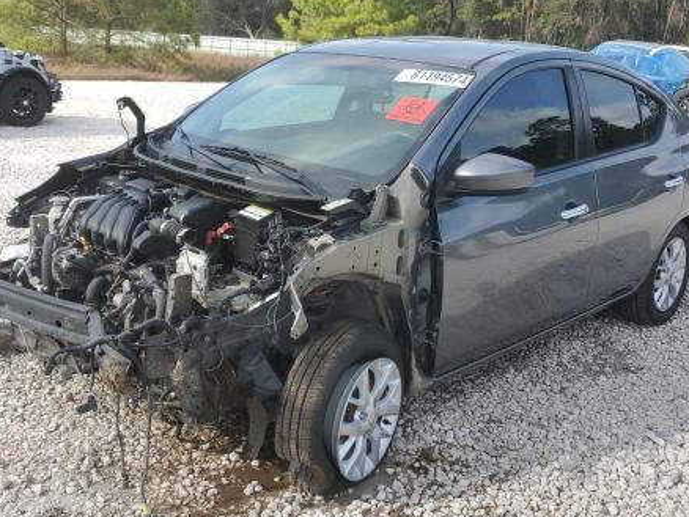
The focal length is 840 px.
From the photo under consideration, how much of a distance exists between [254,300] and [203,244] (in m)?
0.49

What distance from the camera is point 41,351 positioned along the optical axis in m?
3.49

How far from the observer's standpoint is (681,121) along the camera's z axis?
5.53 meters

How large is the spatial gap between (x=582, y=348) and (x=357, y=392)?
7.34 ft

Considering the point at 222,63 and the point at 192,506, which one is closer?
the point at 192,506

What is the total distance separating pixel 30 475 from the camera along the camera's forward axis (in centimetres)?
343

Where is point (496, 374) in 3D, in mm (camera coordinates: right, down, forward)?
(843, 648, 4674)

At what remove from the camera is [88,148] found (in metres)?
11.1

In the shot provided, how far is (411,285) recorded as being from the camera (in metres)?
3.59

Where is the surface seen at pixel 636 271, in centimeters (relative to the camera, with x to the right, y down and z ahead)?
(176, 8, 511)

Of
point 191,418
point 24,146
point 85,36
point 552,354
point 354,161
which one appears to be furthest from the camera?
point 85,36

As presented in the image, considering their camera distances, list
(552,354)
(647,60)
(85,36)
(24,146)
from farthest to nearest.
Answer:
1. (85,36)
2. (647,60)
3. (24,146)
4. (552,354)

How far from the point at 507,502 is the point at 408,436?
61 cm

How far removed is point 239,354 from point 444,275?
984 millimetres

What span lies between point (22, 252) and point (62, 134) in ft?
28.6

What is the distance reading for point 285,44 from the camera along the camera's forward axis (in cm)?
4473

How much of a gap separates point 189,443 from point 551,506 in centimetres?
158

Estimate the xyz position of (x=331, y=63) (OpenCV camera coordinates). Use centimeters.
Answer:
(-7, -105, 453)

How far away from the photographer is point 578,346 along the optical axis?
17.0 feet

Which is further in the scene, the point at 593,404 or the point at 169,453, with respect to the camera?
the point at 593,404

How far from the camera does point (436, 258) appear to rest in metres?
3.61

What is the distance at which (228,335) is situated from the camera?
3084 millimetres

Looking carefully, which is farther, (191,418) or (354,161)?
(354,161)
